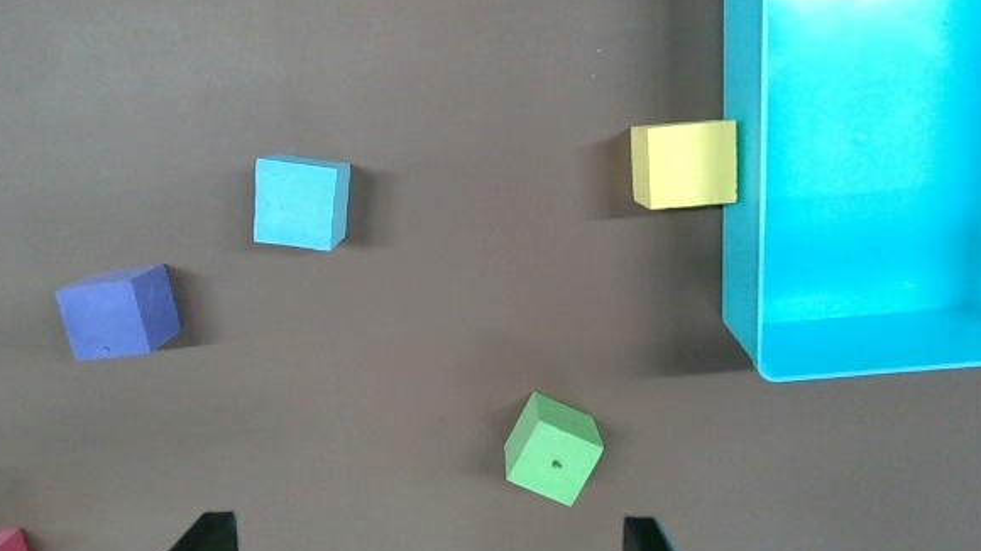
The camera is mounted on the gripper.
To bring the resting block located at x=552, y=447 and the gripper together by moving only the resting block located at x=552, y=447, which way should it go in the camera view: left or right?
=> left
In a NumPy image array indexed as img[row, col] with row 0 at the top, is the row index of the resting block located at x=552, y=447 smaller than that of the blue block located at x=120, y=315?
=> no
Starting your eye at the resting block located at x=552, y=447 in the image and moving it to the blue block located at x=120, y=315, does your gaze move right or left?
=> left
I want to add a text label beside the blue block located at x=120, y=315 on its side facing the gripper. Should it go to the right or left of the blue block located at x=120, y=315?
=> right
